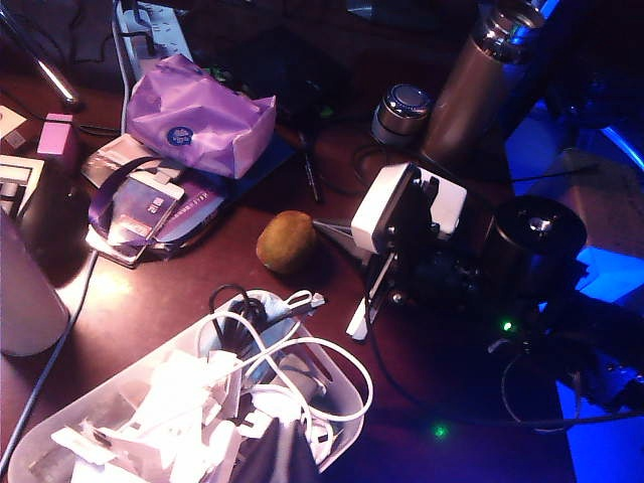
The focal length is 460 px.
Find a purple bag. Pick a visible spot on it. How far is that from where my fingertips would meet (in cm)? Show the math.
Where the fingertips would meet: at (285, 425), depth ≈ 9.5 cm
Purple bag: at (188, 118), depth ≈ 48.5 cm
Forward = object depth - fingertip depth = 48.5 - 9.5 = 39.0 cm
Right of the fingertips ≈ -14.1 cm
Down from the fingertips ≈ -17.0 cm
Straight-line distance = √(forward² + right² + down²) = √(39.0² + (-14.1)² + (-17.0)²) = 44.8 cm
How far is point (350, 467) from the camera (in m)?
0.419
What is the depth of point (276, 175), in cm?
57.3
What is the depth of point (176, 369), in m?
0.367
